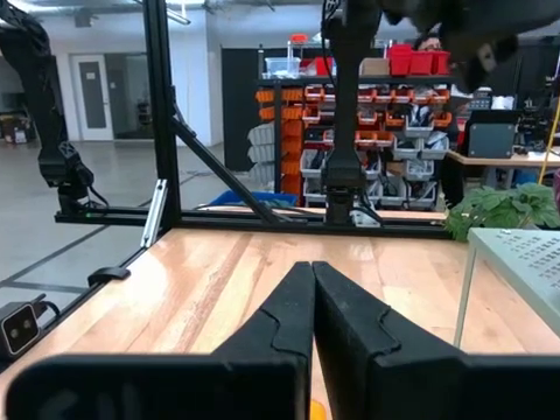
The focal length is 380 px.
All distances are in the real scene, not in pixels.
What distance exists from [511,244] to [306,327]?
1.074 feet

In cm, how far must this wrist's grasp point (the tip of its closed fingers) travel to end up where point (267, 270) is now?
52.4

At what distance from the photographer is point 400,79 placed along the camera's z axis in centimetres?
220.3

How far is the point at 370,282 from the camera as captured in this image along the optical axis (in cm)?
58.7

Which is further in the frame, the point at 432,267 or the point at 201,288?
the point at 432,267

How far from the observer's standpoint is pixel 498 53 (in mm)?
310

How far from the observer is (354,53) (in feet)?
2.105

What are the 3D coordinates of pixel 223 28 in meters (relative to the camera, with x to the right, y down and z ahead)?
(-0.701, -2.236, 4.646)

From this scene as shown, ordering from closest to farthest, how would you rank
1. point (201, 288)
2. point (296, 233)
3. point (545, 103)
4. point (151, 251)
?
point (201, 288) → point (151, 251) → point (296, 233) → point (545, 103)

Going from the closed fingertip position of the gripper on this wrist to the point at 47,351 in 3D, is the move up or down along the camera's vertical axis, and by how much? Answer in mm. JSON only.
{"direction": "down", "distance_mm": 140}

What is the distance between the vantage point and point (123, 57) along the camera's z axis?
15.084 feet

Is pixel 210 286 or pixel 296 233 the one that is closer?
pixel 210 286

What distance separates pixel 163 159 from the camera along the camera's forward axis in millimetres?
774

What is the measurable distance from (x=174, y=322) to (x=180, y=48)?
15.971 ft

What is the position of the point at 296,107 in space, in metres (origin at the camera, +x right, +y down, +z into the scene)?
(0.115, -0.709, 2.640)

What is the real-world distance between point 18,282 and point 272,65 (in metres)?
2.216

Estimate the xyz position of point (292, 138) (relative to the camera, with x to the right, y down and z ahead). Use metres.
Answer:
(0.086, -0.515, 2.733)

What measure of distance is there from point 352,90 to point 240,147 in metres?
3.330

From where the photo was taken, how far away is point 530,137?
275.2 centimetres

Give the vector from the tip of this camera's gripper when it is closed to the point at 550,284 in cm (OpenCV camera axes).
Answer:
(17.7, 3.1, 15.1)

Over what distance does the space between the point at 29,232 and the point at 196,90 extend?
2.666m

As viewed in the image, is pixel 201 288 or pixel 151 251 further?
pixel 151 251

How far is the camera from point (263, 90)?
276.6 centimetres

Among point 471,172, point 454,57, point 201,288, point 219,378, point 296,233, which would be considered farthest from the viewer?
point 471,172

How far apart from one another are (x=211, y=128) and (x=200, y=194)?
5.835ft

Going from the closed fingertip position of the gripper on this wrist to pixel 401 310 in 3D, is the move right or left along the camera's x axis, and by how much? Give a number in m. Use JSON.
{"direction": "right", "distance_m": 0.155}

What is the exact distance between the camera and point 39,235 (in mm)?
2922
